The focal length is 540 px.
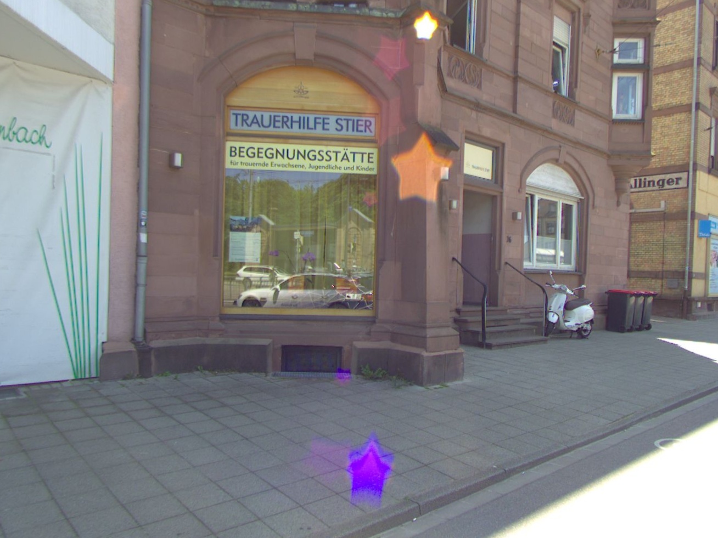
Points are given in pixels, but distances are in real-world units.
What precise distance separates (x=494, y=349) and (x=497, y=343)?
16cm

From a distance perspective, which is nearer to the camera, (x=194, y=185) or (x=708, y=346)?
(x=194, y=185)

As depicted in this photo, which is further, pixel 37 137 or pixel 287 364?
pixel 287 364

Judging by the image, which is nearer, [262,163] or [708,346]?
[262,163]

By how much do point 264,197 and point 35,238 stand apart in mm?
2988

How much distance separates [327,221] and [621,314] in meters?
9.70

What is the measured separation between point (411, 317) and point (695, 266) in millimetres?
16960

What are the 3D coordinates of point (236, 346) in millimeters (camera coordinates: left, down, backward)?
(1542, 943, -6830)

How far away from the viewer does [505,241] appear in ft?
37.7

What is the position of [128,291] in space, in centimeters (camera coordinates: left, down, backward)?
(273, 26, -641)

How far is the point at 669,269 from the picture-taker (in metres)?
20.3

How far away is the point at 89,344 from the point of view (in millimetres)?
6089

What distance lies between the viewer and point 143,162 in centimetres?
634

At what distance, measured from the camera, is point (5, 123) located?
218 inches

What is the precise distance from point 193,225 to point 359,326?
250 centimetres

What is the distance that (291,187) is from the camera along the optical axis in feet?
25.7

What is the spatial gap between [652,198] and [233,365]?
63.1ft

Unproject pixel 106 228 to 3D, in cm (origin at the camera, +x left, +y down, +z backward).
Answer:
(290, -44, -622)

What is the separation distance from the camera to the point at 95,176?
615cm

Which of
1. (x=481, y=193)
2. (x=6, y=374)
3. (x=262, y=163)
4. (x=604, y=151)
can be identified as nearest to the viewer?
(x=6, y=374)

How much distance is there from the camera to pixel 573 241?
14.1 meters

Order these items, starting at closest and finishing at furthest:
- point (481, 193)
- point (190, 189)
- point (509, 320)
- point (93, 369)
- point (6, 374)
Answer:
point (6, 374)
point (93, 369)
point (190, 189)
point (509, 320)
point (481, 193)

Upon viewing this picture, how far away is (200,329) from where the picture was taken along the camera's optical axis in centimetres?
691
